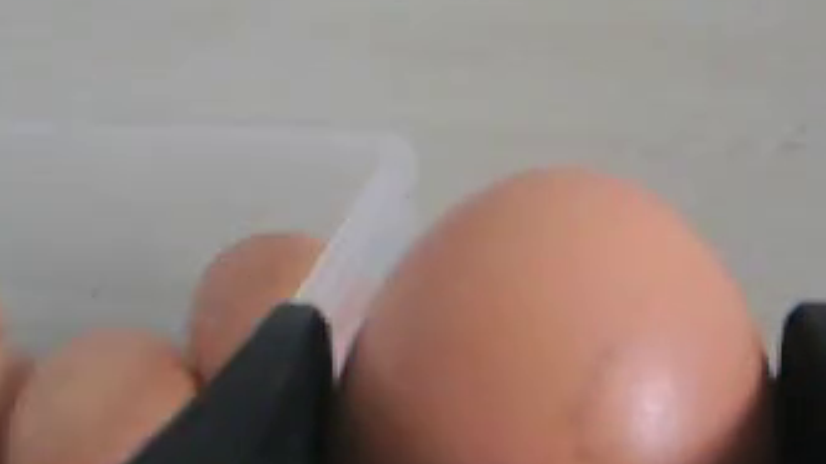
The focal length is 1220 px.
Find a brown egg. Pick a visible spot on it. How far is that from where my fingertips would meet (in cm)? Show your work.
Where the fingertips would meet: at (558, 392), depth ≈ 12.0 cm
Brown egg: at (554, 435), depth ≈ 9.2 cm
Forward = object depth - fingertip depth = 9.2 - 12.0 = -2.8 cm
Right of the fingertips ≈ 0.0 cm
Down from the fingertips ≈ -0.4 cm
Total distance = sqrt(forward^2 + right^2 + down^2) = sqrt((-2.8)^2 + 0.0^2 + (-0.4)^2) = 2.8 cm
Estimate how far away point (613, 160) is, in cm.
37.8
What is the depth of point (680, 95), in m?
0.40
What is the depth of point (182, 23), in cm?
52.5
